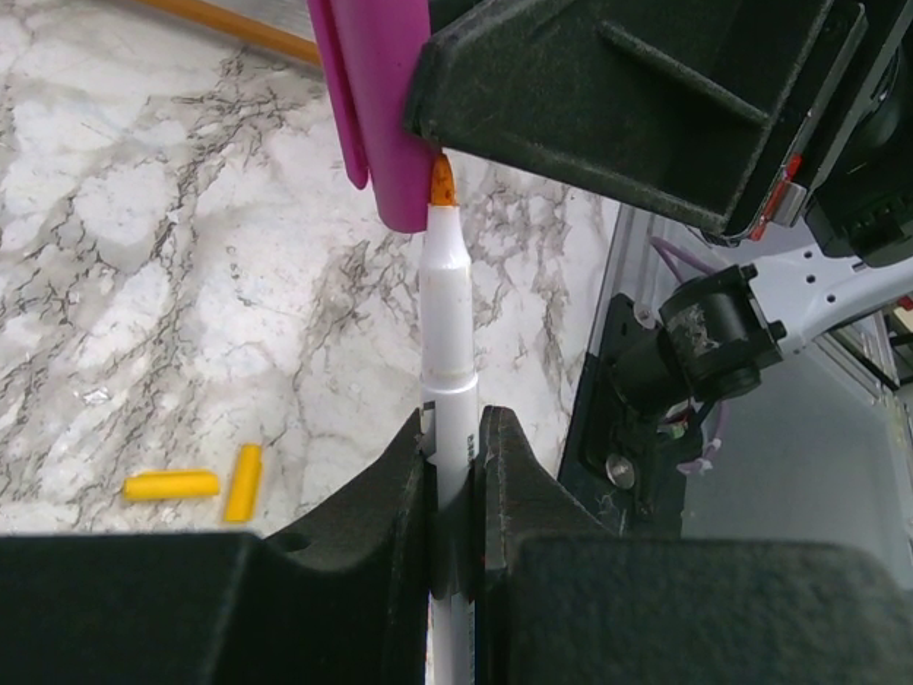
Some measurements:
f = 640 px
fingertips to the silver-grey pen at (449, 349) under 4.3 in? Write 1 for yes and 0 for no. 1
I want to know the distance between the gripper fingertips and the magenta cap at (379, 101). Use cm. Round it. Looks like 8 cm.
